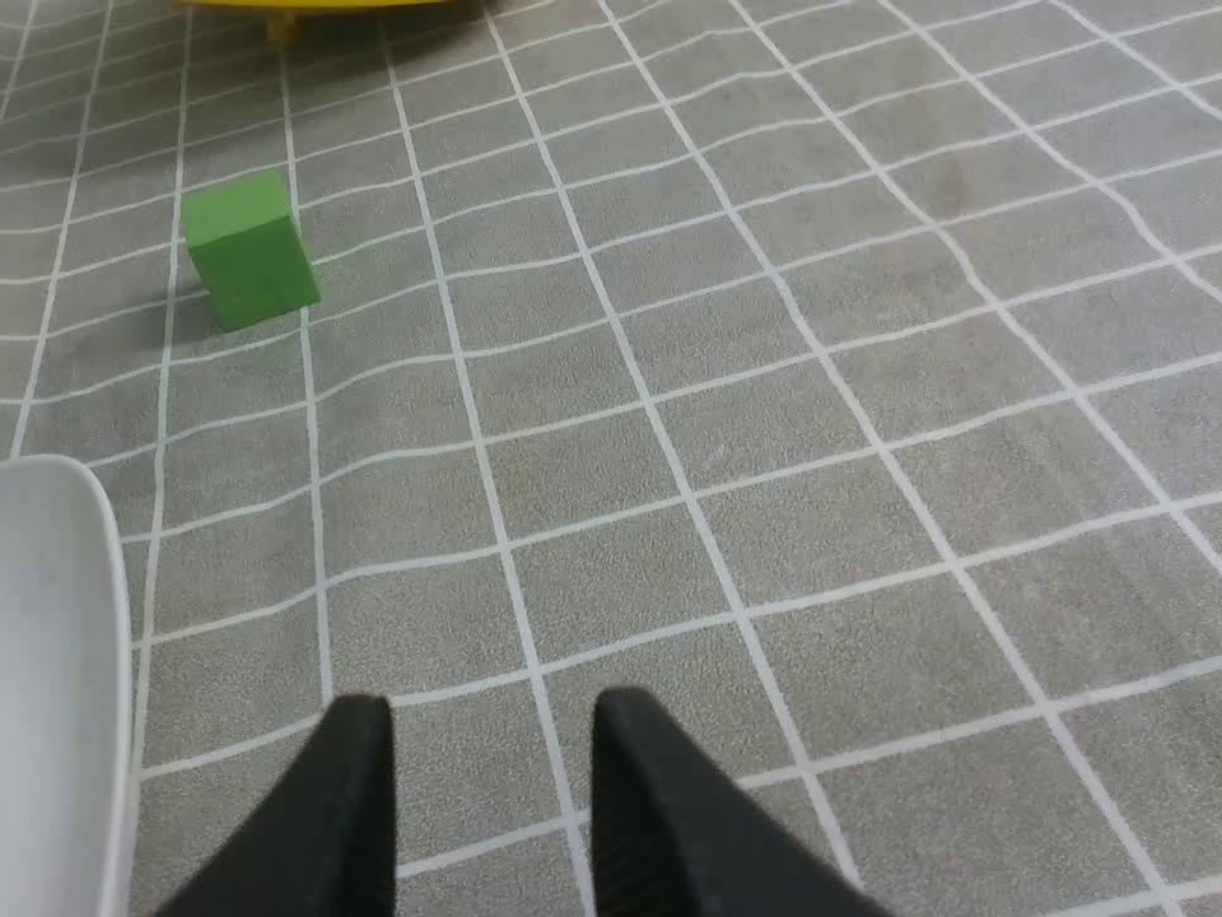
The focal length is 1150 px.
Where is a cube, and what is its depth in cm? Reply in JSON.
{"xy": [243, 237], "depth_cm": 37.7}
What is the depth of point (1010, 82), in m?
0.40
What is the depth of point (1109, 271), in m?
0.32
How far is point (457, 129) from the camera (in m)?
0.47
